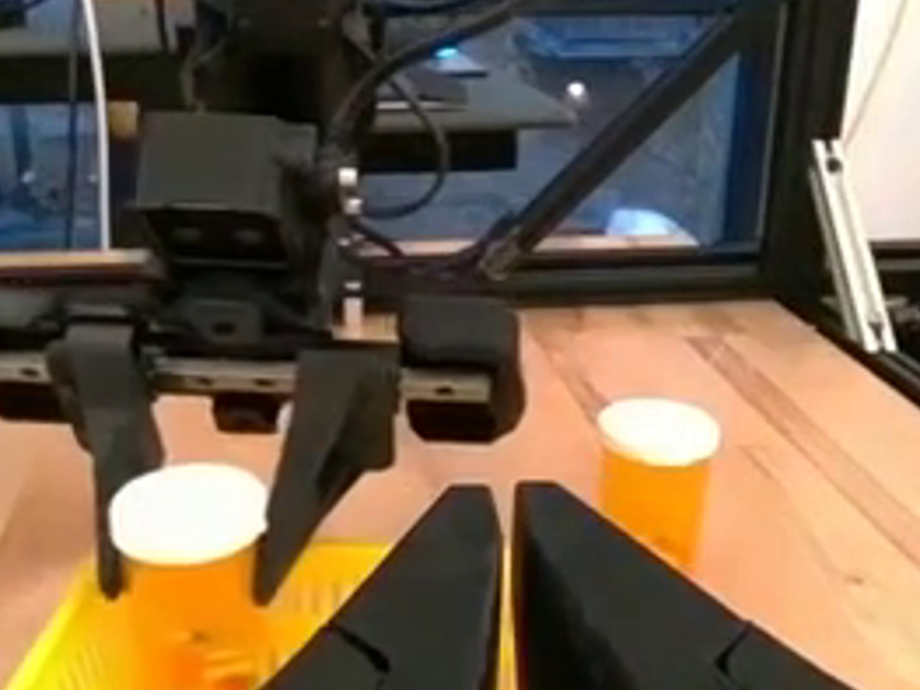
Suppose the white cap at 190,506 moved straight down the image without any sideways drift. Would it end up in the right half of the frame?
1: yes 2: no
2

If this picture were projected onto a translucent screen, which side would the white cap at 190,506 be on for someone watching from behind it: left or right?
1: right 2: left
1

